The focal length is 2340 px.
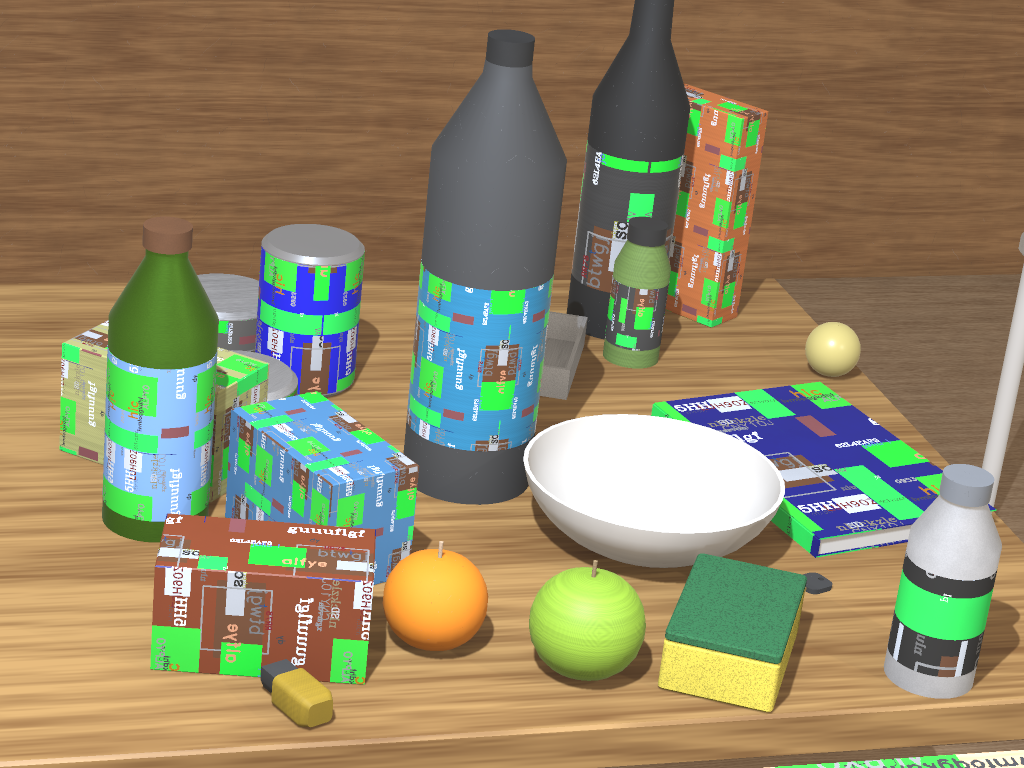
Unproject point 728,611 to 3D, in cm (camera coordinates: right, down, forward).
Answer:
(12.8, 13.5, 138.9)

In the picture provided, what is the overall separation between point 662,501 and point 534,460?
0.101m

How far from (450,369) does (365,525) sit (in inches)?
5.82

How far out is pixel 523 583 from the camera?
1477mm

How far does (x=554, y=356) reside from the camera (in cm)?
180.3

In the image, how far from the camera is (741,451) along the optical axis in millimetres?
1581

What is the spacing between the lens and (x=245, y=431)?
1.474 metres

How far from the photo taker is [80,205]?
3.857 metres

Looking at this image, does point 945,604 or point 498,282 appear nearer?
point 945,604

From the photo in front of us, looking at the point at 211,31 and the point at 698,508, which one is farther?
the point at 211,31

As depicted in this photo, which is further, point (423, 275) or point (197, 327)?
point (423, 275)

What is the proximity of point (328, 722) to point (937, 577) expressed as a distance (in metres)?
0.364

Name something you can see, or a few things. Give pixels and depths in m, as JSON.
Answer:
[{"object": "plug", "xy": [297, 693], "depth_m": 1.297}, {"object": "sponge", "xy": [732, 632], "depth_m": 1.367}]

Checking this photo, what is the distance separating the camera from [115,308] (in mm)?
1437

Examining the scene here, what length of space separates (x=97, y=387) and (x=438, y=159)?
0.274 m

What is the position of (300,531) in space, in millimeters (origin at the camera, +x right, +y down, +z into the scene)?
(-123, 86, 1365)

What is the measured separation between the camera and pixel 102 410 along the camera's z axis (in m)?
1.549

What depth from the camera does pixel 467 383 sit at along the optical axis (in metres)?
1.532
